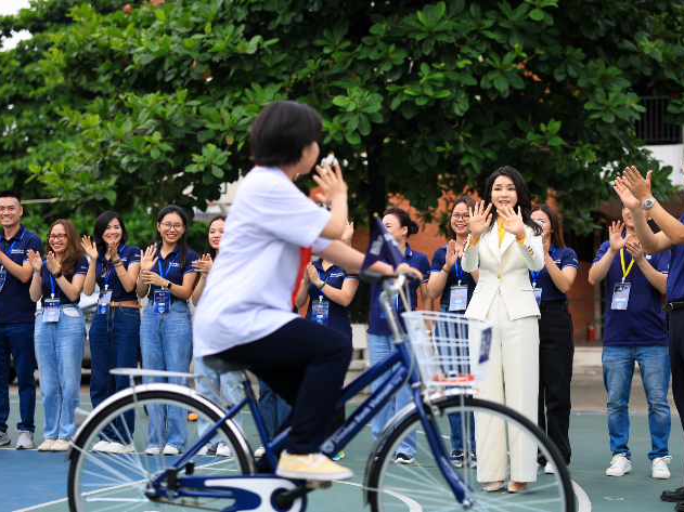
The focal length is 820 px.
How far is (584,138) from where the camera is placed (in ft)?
32.7

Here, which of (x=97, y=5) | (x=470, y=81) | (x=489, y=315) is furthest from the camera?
(x=97, y=5)

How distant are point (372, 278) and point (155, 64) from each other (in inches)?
295

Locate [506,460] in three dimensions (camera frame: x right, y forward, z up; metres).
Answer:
(0.97, 4.85, -1.21)

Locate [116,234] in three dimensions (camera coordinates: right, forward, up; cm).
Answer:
(-201, 734, 19)

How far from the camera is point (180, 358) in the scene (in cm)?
690

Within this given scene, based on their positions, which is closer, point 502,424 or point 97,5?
point 502,424

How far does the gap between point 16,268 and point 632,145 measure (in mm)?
7443

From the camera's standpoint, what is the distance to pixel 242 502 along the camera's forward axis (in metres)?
3.41

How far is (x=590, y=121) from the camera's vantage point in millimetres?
9514

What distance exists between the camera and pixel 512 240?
5.39 meters

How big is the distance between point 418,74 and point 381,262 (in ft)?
20.2

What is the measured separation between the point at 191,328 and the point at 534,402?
10.3ft

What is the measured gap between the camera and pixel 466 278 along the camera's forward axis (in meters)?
6.89

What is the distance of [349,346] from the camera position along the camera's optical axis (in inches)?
135

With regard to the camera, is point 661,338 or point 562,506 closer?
point 562,506

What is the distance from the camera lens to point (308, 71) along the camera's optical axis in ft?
31.5

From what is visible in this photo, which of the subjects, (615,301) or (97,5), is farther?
(97,5)

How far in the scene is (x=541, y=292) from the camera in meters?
6.28

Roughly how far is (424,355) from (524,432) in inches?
20.2

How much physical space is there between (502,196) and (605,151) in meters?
5.24

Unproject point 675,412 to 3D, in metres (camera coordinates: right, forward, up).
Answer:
(4.04, 9.94, -1.90)

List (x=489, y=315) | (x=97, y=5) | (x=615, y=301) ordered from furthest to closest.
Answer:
1. (x=97, y=5)
2. (x=615, y=301)
3. (x=489, y=315)
